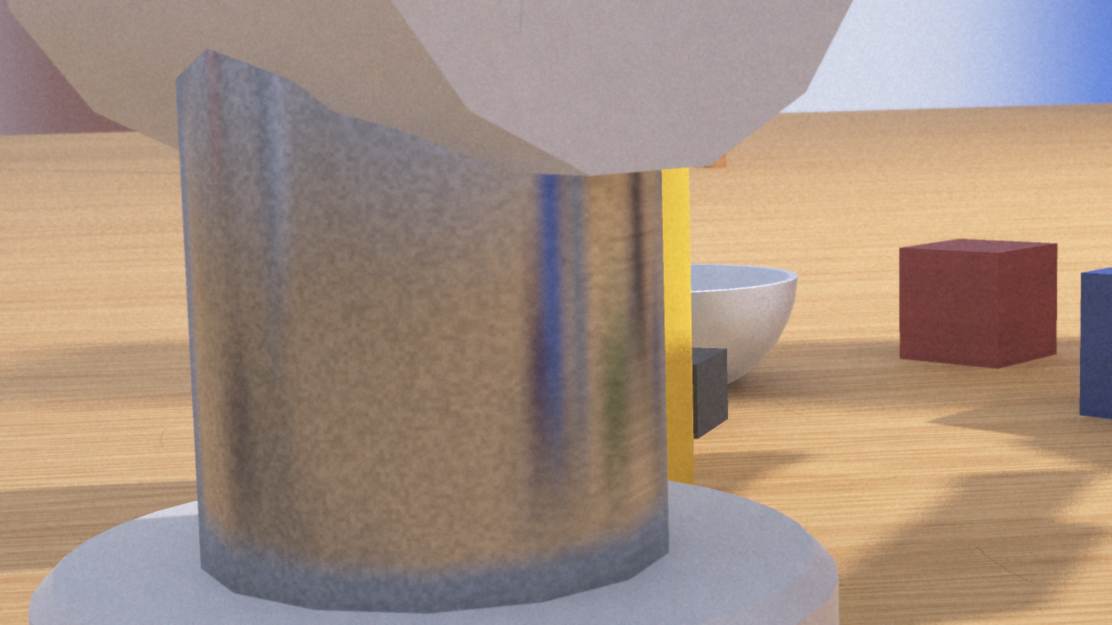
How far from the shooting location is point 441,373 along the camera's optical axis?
280 mm

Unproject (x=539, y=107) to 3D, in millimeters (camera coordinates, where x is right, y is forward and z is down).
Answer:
(-2, 258, -28)

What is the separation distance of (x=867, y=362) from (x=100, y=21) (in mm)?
479

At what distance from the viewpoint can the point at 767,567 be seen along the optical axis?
30.5cm

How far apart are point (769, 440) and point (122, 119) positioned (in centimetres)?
29.9

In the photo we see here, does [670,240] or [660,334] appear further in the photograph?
[670,240]

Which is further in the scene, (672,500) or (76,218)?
(76,218)

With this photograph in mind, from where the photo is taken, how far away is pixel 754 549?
0.316m

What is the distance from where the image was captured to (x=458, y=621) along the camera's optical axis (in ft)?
0.916

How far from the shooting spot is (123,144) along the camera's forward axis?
3.759 meters

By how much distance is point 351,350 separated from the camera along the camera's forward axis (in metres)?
0.281

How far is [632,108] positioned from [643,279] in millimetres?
41

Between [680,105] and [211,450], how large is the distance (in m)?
0.095

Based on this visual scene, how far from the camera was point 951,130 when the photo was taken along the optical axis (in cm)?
328.1

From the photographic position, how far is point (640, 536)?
30.3 centimetres

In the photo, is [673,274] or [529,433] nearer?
[529,433]

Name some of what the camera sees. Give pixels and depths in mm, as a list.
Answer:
- cube (978, 302): 714 mm

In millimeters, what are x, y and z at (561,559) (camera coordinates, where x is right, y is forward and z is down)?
(1, 290, 38)
